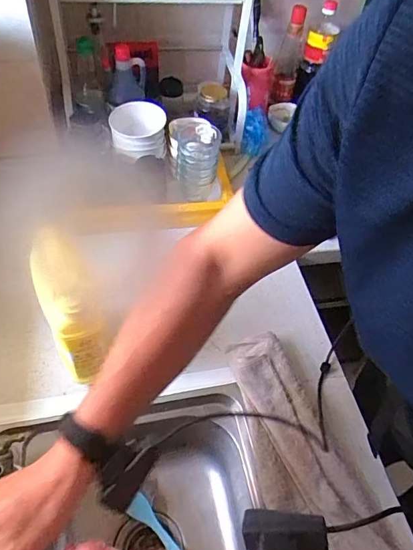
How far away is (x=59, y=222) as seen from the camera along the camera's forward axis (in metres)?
0.847

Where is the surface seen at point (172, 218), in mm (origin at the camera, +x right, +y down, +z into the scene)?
(-69, -114, 870)

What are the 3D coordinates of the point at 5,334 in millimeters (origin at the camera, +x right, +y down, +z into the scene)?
(-346, 102, 734)

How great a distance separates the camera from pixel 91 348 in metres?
0.583

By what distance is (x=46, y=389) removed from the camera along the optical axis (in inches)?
26.36

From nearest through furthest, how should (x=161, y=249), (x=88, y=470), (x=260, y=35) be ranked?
(x=88, y=470) < (x=161, y=249) < (x=260, y=35)

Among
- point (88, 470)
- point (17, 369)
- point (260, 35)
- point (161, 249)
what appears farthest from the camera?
point (260, 35)

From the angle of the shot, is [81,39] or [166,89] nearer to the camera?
[81,39]

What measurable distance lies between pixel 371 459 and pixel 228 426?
0.697 feet

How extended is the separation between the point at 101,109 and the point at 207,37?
13.62 inches

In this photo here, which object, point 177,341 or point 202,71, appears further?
point 202,71

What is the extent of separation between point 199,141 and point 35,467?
0.659 m

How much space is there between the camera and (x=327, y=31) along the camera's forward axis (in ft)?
3.498

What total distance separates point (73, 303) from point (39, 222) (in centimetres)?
39.6

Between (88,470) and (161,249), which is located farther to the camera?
(161,249)

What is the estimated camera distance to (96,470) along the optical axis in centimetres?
39.4

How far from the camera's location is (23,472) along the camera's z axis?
40.2cm

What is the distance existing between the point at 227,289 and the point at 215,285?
1.6 centimetres

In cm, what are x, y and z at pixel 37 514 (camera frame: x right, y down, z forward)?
(-14.6, 20.7, 36.6)

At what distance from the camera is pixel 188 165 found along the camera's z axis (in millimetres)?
826

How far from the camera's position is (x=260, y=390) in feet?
2.157

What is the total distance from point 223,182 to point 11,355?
52.5cm

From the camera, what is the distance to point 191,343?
43.9 cm
